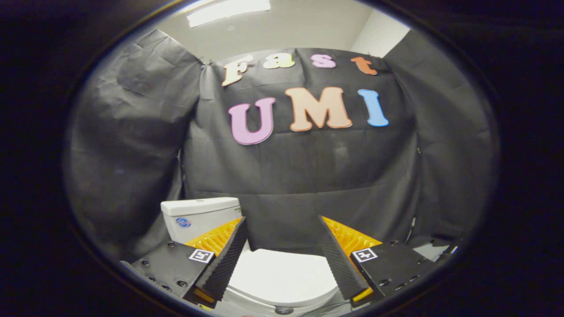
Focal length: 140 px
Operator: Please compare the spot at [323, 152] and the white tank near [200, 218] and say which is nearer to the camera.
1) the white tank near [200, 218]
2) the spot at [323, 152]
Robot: 1
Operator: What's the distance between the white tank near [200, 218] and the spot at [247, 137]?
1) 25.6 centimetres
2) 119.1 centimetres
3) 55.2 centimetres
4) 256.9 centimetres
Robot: 3
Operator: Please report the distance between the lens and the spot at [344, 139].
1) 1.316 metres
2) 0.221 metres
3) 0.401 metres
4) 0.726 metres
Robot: 4
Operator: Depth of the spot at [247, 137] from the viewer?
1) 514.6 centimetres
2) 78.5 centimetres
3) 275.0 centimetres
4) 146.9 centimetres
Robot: 2
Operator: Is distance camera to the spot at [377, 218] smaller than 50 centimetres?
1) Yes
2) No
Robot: 2
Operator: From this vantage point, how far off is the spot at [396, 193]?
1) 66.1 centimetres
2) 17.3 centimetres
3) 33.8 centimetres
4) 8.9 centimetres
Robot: 1
